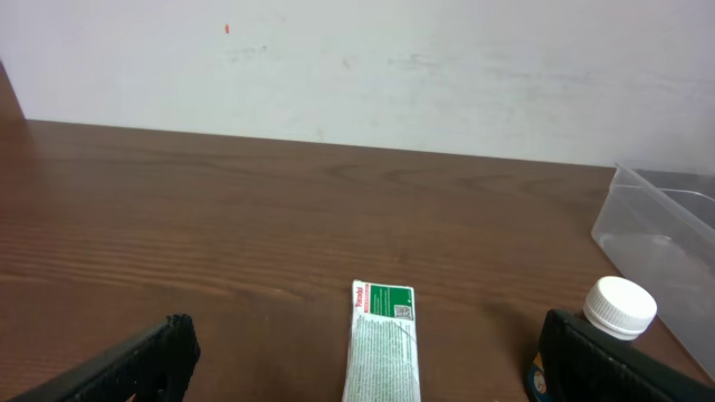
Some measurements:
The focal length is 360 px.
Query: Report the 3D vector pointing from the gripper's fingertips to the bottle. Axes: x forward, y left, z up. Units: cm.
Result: (9.8, -14.0, -2.5)
